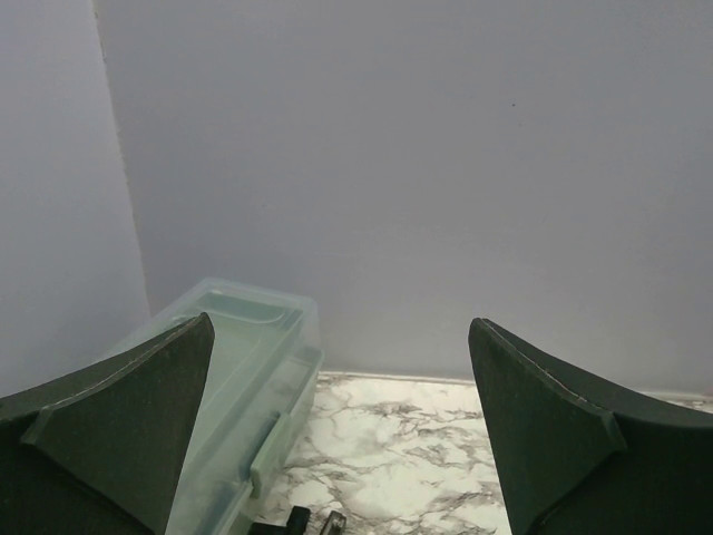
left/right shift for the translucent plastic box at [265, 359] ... Left by 10.6 centimeters
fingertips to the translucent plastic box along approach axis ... 17.6 centimeters
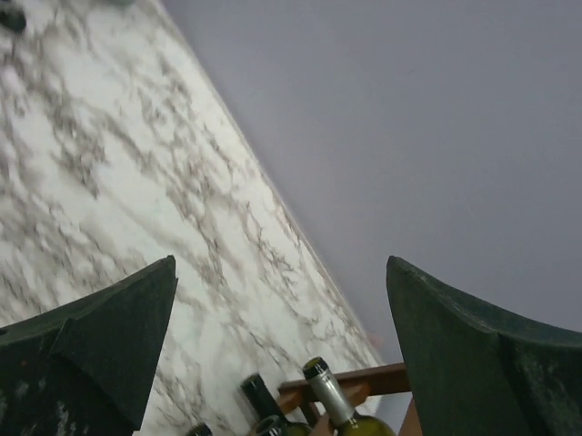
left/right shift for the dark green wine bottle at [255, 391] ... Left by 4.2 centimeters
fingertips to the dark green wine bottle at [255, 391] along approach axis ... 4.4 centimeters
